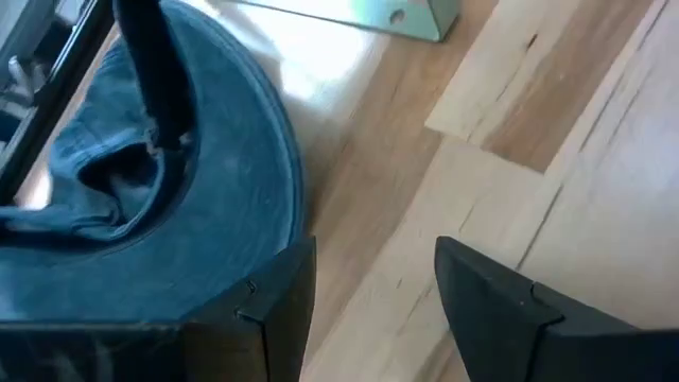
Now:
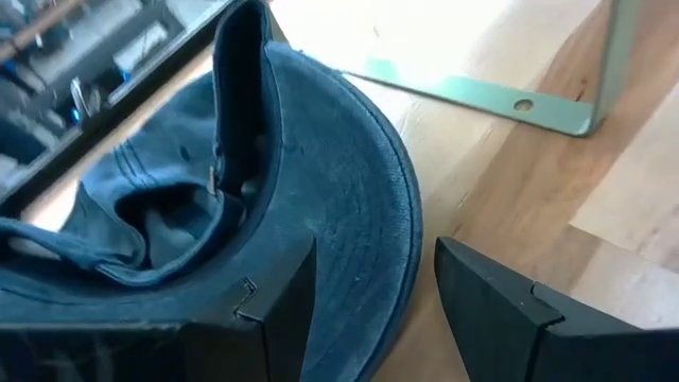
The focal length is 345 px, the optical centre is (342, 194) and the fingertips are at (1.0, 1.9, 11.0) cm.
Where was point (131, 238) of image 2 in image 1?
[105, 201]
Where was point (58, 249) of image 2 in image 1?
[47, 224]
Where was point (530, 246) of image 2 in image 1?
[396, 150]
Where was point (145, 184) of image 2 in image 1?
[100, 153]
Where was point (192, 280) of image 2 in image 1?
[154, 226]
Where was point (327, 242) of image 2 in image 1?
[244, 175]
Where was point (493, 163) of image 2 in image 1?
[373, 80]
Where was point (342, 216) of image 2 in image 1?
[250, 155]
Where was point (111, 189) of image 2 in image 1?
[72, 164]
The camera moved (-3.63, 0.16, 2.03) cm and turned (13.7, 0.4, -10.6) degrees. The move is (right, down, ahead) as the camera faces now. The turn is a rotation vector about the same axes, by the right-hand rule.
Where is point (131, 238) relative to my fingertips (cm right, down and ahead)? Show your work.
Same point in image 1: (105, 201)
Lens distortion: small
Without the rotation = (105, 201) rotated by (-13.7, -0.4, 10.6) degrees = (92, 239)
Shift in x = 92 - 131 = -39 px
Pixels from centre = 92 - 342 = -250 px
Depth = (focal length * move right - pixels from centre * move ahead) / shift = (345 * (-3.63) - (-250) * 2.03) / (-39) = (-1252.35 - (-507.5)) / (-39) = -744.85 / (-39) = 19.1 cm
Right of the camera = (x - centre x) * depth / focal length = (131 - 342) * 19.1 / 345 = -11.7 cm
Down from the camera = (y - centre y) * depth / focal length = (238 - 194) * 19.1 / 345 = 2.4 cm
Offset = (right, down, depth) - fingertips = (-11.7, 2.4, 19.1) - (1.0, 1.9, 11.0) = (-12.7, 0.5, 8.1) cm
Between the fingers? no
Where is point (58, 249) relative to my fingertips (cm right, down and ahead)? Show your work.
Same point in image 1: (47, 224)
Lens distortion: small
Without the rotation = (47, 224) rotated by (-13.7, -0.4, 10.6) degrees = (25, 252)
Shift in x = 25 - 58 = -33 px
Pixels from centre = 25 - 342 = -317 px
Depth = (focal length * move right - pixels from centre * move ahead) / shift = (345 * (-3.63) - (-317) * 2.03) / (-33) = (-1252.35 - (-643.51)) / (-33) = -608.84 / (-33) = 18.4 cm
Right of the camera: about -15.3 cm
Down from the camera: about 3.0 cm
Offset = (right, down, depth) - fingertips = (-15.3, 3.0, 18.4) - (1.0, 1.9, 11.0) = (-16.3, 1.1, 7.4) cm
Between the fingers? no
